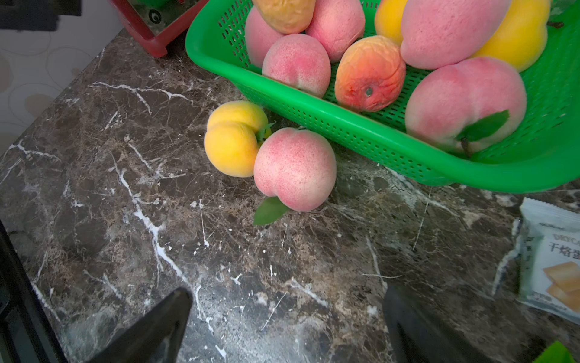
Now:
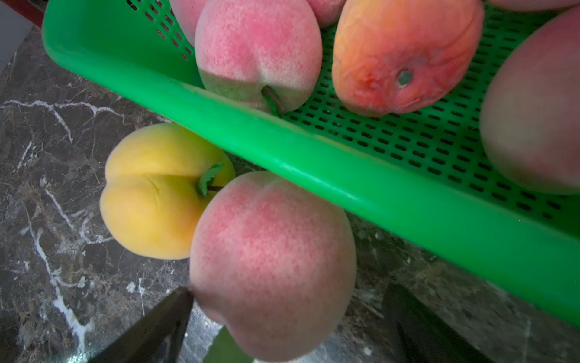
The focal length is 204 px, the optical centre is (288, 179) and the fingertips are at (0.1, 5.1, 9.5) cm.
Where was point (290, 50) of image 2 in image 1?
[314, 72]
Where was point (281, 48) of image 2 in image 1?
[310, 70]
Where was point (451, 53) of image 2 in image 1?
[388, 82]
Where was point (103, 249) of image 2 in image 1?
[174, 181]
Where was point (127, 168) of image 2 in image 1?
[226, 117]
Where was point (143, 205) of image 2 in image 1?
[234, 135]
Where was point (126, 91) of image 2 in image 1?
[236, 76]
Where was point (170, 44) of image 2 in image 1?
[238, 59]
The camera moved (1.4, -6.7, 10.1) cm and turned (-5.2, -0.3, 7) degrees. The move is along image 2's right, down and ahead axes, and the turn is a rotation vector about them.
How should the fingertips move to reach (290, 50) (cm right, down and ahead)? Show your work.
In image 1: (314, 72)
Lens distortion: small, but non-square pixels can throw off triangulation
Depth by eye: about 11.3 cm
Right of the camera: about 0.1 cm
Down from the camera: about -6.7 cm
Offset = (right, down, depth) - fingertips = (0.1, -6.7, 11.3) - (0.1, 5.1, 9.5) = (0.0, -11.8, 1.8) cm
Between the fingers? no
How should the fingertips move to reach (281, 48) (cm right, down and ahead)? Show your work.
In image 1: (310, 70)
Lens distortion: small, but non-square pixels can throw off triangulation
Depth by eye: about 11.1 cm
Right of the camera: about -0.4 cm
Down from the camera: about -6.7 cm
Offset = (right, down, depth) - fingertips = (-0.4, -6.7, 11.1) - (0.1, 5.1, 9.5) = (-0.5, -11.8, 1.6) cm
Between the fingers? no
